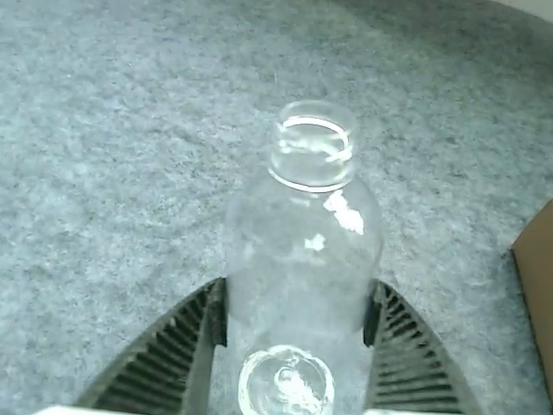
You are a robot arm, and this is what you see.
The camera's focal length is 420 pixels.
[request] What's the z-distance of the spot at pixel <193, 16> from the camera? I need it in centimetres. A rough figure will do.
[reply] 31 cm
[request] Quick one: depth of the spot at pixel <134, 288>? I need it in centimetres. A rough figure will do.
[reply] 19 cm
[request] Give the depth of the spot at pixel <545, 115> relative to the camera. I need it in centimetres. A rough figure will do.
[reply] 28 cm
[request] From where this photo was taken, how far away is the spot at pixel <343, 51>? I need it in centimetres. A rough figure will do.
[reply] 30 cm
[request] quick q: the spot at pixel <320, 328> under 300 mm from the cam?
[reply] yes
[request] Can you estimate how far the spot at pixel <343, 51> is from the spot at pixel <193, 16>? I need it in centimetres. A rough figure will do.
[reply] 11 cm
